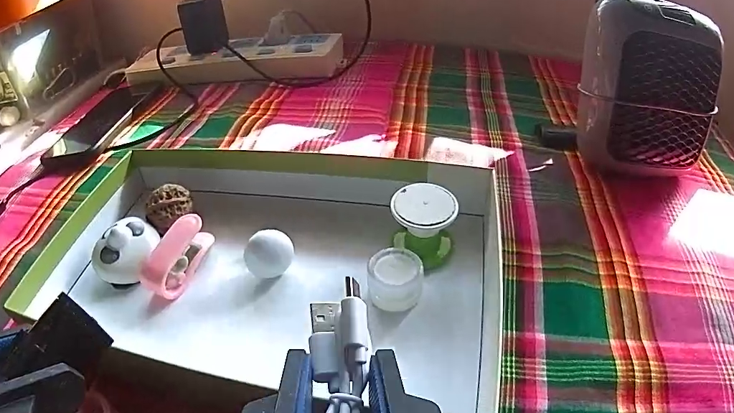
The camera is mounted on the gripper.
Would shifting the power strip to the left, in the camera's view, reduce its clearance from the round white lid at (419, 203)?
No
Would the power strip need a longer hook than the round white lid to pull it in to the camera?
Yes
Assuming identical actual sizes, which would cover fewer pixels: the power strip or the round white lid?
The power strip
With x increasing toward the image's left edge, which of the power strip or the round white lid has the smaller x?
The round white lid
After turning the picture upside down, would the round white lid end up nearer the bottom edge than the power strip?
No
